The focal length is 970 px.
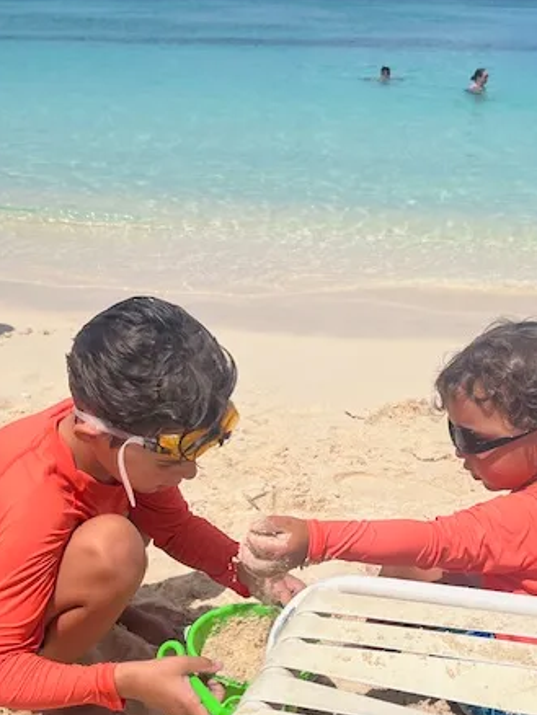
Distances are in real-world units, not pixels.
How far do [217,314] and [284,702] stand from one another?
12.8ft

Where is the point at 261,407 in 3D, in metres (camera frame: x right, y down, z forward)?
(-0.03, 0.21, 4.09)

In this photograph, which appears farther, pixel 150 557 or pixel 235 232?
pixel 235 232

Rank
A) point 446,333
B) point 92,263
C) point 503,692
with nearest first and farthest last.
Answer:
point 503,692
point 446,333
point 92,263

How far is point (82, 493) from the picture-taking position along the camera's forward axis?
6.94ft

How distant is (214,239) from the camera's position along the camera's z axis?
7.49m

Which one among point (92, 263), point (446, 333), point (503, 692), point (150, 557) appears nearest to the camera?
point (503, 692)

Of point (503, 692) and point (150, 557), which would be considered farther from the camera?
point (150, 557)

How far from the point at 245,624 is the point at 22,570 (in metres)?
0.77

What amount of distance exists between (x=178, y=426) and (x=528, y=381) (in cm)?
93

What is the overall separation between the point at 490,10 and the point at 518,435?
231 ft

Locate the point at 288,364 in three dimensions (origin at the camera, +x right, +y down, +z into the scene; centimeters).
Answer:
(9, 4, 464)

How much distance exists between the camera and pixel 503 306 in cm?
587

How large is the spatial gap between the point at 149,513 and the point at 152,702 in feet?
2.13

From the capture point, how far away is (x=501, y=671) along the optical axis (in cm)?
177

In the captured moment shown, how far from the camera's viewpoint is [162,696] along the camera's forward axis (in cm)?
196

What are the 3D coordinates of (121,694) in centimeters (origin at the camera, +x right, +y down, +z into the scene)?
(-31, 70, 199)

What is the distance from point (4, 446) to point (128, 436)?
13.4 inches

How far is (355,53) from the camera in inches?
1076

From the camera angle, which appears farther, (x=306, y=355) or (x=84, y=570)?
(x=306, y=355)

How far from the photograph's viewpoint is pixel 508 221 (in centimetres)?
814

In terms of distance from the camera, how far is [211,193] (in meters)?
9.06

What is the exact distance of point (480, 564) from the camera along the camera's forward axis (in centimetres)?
228
